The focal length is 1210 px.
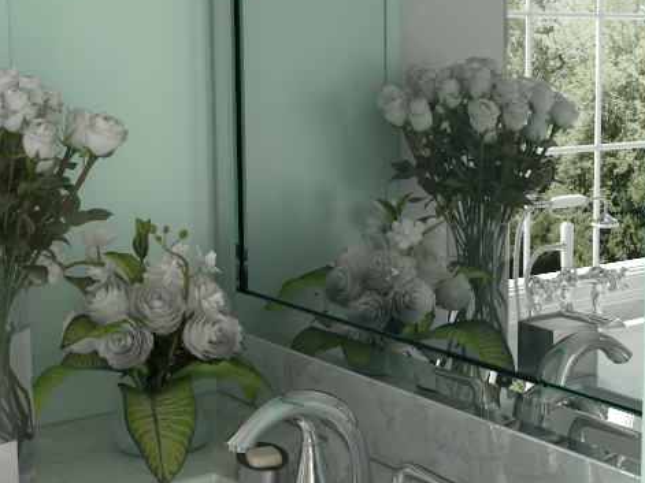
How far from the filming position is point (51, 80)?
2.13 metres

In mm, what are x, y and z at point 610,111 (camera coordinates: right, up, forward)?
(358, 162, 1486)

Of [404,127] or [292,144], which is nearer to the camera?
[404,127]

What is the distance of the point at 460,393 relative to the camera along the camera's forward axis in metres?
1.76

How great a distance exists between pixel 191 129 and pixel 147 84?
4.8 inches

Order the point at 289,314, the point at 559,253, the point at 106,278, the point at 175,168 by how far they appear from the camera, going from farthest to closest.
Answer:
the point at 175,168 → the point at 289,314 → the point at 106,278 → the point at 559,253

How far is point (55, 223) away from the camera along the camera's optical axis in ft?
6.07

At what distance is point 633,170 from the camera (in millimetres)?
1465

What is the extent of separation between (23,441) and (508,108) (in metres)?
0.92

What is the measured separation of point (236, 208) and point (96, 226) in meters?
0.25

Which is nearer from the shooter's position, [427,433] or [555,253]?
[555,253]

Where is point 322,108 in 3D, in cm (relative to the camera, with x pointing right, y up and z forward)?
(0, 22, 202)

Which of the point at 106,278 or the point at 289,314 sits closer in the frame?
the point at 106,278

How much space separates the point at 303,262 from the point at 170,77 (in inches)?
17.3

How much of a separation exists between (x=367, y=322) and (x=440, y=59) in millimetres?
463

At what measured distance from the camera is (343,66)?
1.96 meters

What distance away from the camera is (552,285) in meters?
1.60

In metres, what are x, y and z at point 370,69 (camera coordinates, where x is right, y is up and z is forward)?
(0.08, 0.27, 1.90)

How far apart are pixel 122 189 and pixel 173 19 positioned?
0.32m

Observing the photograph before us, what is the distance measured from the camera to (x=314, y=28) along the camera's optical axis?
6.61 ft

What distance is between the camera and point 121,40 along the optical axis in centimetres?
219

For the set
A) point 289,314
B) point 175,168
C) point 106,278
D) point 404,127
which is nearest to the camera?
point 404,127

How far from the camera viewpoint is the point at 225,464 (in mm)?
1976
